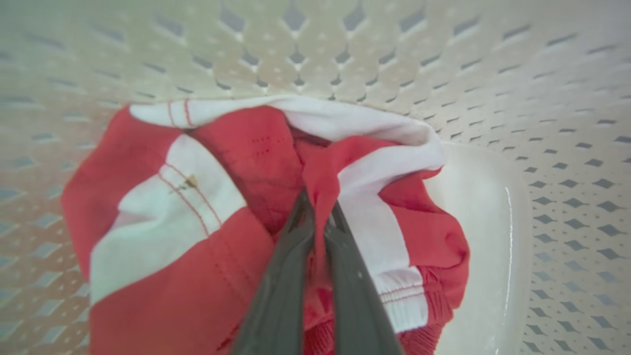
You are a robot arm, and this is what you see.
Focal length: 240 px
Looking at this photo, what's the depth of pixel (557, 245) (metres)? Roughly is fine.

Close to 0.14 m.

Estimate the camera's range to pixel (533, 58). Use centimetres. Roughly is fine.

The camera is 9 cm from pixel (533, 58).

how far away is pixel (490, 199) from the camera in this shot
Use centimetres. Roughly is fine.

Pixel (490, 199) sits about 17 cm away.

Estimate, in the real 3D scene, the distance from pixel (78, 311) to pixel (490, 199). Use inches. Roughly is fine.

Roughly 10 in.

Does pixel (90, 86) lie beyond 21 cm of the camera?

No.

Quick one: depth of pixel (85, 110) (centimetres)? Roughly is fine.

About 9 cm from the camera.

